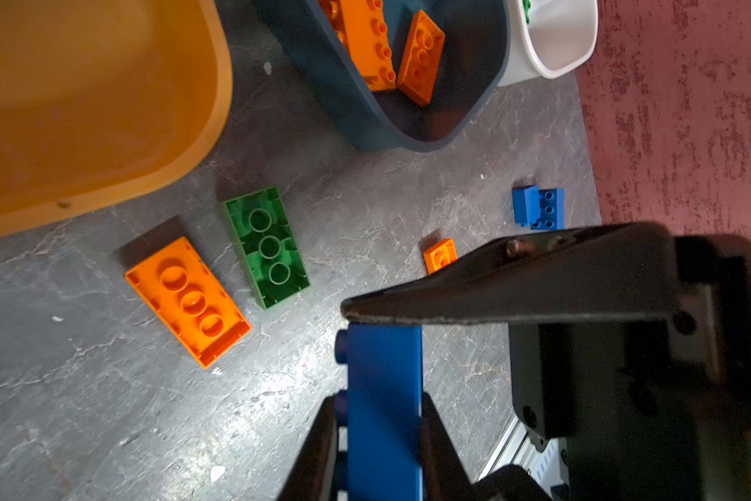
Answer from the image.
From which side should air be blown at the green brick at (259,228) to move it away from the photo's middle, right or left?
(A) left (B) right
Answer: (B)
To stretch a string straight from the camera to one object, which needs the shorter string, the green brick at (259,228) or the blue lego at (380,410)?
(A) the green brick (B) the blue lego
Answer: (B)
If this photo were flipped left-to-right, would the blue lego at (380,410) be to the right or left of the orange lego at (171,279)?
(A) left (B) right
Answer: (A)
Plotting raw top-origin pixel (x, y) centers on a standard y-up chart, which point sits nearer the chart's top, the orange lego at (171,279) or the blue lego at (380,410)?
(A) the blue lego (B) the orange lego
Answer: (A)
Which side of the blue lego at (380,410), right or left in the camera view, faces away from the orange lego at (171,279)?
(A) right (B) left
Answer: (A)
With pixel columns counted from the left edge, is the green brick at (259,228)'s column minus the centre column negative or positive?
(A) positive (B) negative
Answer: (B)
